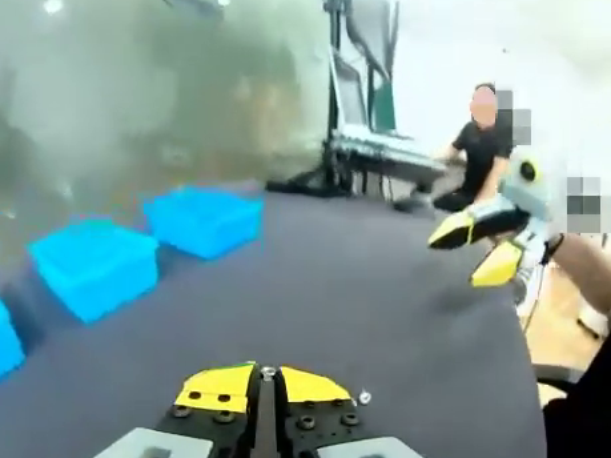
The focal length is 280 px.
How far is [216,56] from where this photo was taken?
63.9 centimetres

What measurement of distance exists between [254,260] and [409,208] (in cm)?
41.8

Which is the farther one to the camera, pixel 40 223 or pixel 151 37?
pixel 151 37

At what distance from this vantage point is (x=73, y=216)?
0.40 metres

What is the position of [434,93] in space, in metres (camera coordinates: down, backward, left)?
(-1.160, -2.058, -1.137)

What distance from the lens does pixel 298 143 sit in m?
1.18

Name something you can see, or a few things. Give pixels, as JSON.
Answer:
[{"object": "small nut", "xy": [266, 372]}]

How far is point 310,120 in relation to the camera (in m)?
1.23

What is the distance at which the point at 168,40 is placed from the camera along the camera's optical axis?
19.22 inches

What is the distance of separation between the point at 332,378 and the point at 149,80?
0.63m

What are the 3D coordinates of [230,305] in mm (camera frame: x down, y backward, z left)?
(78, -274, 75)

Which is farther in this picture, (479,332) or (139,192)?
(139,192)

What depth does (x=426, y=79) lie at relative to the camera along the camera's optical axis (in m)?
2.04

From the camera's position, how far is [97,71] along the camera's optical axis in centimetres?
36.3

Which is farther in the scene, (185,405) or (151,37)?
(151,37)

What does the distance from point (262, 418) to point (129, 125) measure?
0.57 meters

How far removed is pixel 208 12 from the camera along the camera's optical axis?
1.837 ft

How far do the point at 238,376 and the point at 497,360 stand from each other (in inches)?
10.09
